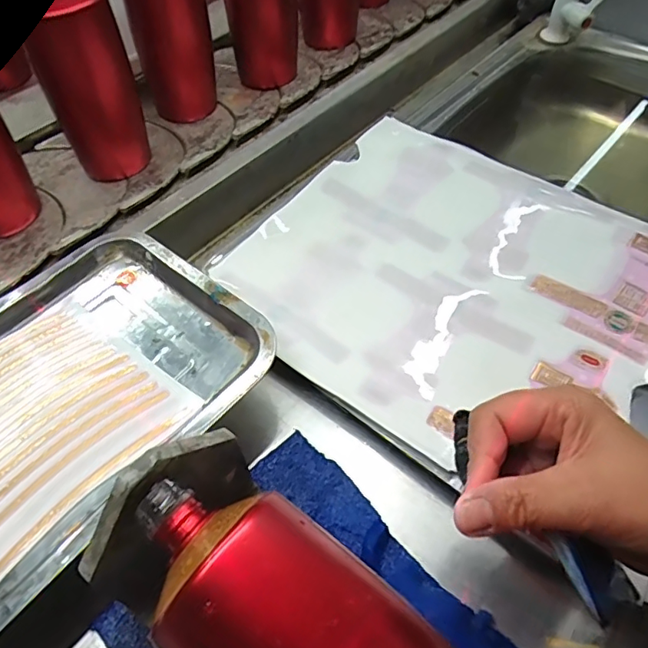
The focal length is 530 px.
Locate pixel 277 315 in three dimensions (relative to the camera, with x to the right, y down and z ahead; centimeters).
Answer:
(-3.9, -0.8, 43.3)

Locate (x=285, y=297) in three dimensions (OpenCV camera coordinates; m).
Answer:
(-0.034, -0.023, 0.452)

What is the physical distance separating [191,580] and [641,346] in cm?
36.4

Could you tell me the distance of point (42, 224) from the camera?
0.504 meters

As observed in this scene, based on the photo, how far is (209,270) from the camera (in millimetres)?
471

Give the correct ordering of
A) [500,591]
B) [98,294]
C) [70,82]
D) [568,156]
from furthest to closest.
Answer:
[568,156]
[70,82]
[98,294]
[500,591]

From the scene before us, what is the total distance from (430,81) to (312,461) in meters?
0.595

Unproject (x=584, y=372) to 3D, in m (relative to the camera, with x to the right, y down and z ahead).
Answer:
(0.193, 0.036, 0.406)

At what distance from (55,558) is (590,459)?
27.4 centimetres

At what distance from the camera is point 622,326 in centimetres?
42.8

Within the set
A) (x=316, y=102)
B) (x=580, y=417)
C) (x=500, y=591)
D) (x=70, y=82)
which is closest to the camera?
(x=580, y=417)

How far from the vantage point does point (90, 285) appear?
1.378ft

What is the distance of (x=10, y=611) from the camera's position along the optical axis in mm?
271

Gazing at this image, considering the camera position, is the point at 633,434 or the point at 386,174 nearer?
the point at 633,434

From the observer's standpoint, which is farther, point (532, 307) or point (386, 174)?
point (386, 174)

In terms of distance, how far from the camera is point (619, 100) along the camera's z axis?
805 millimetres

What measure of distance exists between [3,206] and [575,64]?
2.558 ft

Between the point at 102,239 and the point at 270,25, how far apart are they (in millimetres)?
352

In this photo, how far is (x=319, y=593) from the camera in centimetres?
21.2

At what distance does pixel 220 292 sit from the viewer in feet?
1.281

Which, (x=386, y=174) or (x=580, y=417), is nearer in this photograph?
(x=580, y=417)

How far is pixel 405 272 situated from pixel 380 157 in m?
0.150

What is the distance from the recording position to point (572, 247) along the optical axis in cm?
47.1
